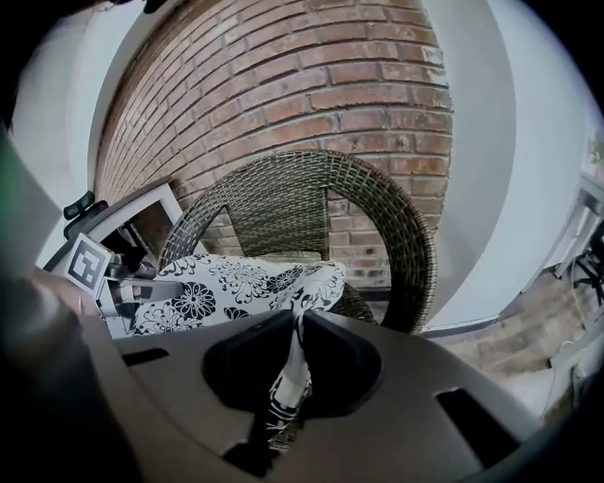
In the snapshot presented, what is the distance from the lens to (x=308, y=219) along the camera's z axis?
0.355 meters

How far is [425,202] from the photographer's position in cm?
33.7

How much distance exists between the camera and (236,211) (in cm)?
37.1

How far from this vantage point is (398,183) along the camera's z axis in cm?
33.2

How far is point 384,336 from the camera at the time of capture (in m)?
0.063

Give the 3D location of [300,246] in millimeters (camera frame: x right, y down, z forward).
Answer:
(-4, 13, 395)

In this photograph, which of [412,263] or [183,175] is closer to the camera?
[412,263]

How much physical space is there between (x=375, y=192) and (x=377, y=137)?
0.624 feet

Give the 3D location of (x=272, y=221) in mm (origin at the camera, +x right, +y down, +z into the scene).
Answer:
(-81, -54, 381)

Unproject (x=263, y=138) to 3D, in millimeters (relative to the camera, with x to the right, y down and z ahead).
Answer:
(-106, -286, 337)

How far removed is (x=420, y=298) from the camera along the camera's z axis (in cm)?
14.3

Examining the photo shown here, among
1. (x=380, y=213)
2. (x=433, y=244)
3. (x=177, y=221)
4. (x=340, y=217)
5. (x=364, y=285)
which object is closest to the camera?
(x=433, y=244)

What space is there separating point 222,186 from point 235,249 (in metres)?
0.371

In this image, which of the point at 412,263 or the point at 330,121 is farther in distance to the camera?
the point at 330,121

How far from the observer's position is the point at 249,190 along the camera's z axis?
1.179ft

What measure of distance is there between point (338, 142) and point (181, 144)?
55.6 cm

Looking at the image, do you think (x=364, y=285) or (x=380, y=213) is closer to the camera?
(x=380, y=213)

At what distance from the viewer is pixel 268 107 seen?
0.284 m

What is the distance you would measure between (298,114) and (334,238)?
389mm

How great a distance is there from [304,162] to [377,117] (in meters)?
0.212

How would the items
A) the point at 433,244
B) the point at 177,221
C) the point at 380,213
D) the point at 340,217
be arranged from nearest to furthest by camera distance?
the point at 433,244 → the point at 380,213 → the point at 177,221 → the point at 340,217

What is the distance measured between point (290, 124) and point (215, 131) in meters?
0.248

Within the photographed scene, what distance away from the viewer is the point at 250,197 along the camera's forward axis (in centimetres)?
36.5
